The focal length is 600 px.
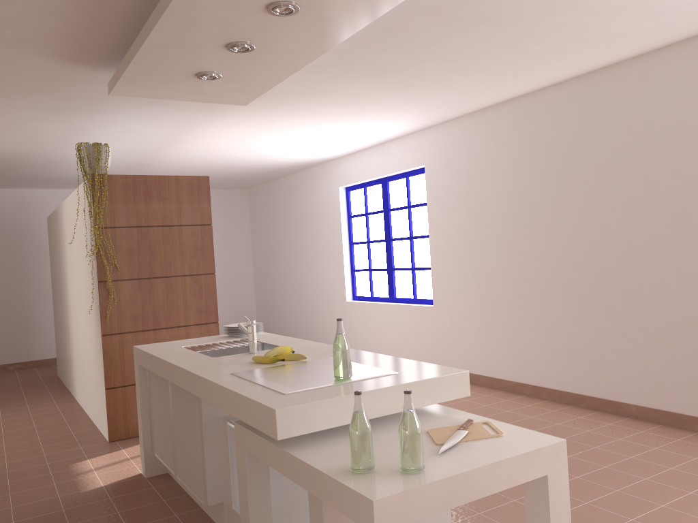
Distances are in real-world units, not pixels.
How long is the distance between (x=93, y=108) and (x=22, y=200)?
4700 mm

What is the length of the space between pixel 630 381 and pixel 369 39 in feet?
9.68

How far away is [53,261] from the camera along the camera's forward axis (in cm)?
724

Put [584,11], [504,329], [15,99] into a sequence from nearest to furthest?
[584,11]
[15,99]
[504,329]

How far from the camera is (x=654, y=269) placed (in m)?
4.08

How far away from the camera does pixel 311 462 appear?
1864mm

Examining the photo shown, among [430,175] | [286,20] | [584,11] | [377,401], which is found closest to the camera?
[377,401]

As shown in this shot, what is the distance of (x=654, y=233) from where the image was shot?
4.06 meters

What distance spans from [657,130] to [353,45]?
83.0 inches

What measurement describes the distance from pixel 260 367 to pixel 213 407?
0.35m

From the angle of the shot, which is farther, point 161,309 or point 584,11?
point 161,309

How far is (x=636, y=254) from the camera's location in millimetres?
4179

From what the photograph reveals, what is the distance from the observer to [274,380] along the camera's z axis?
237 cm

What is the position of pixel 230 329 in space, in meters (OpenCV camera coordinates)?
(-0.76, 0.44, 3.91)

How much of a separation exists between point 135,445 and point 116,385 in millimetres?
475

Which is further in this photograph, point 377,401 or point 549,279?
point 549,279

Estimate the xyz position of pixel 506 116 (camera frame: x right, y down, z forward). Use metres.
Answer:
(1.34, -1.23, 5.12)

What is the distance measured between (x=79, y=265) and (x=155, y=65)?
269cm

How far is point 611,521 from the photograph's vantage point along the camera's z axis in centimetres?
273

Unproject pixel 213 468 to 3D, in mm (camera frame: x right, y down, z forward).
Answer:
(-635, 971, 2836)

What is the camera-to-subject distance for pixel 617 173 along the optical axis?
4272mm

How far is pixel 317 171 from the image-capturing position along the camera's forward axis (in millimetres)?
8034
